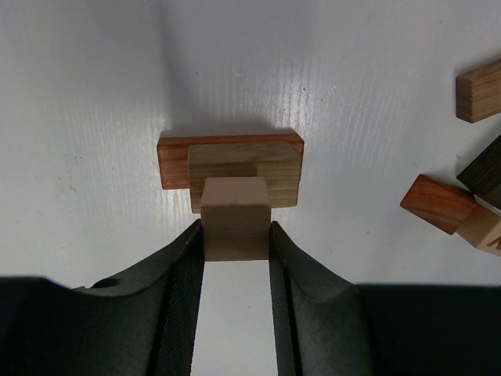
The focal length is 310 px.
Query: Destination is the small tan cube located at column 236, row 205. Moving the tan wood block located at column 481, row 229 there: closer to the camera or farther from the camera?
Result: Closer
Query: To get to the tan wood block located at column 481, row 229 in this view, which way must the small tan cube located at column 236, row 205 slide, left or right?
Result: Right
